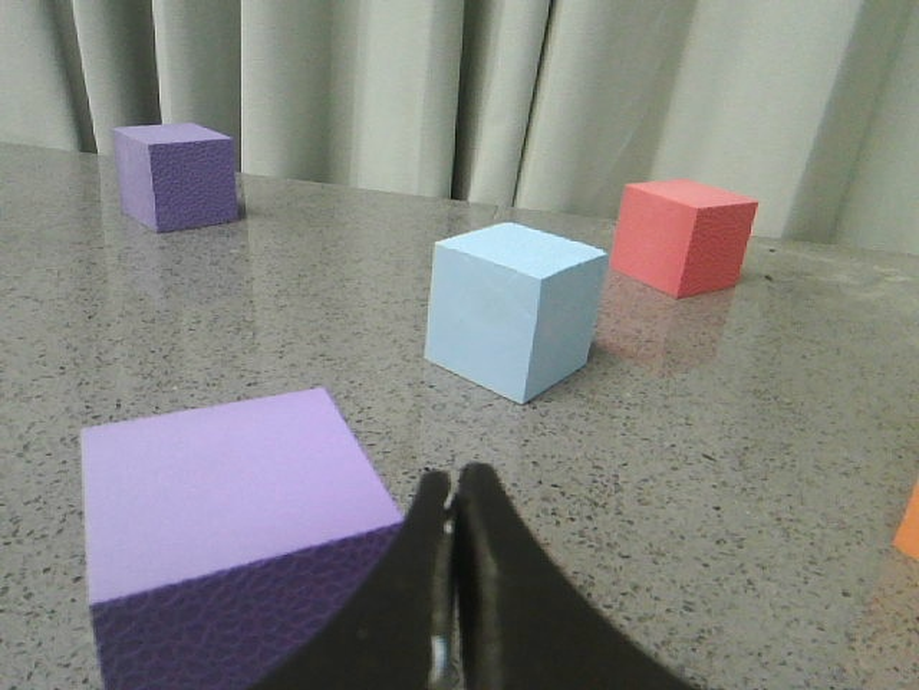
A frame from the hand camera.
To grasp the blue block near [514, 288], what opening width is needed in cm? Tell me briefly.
Measured across, the blue block near [514, 288] comes to 8.3 cm.
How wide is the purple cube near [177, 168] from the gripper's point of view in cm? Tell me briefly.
The purple cube near [177, 168] is approximately 7.8 cm in width.
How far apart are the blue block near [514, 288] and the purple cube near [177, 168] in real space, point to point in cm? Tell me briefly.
From the blue block near [514, 288] to the purple cube near [177, 168] it is 28.5 cm.
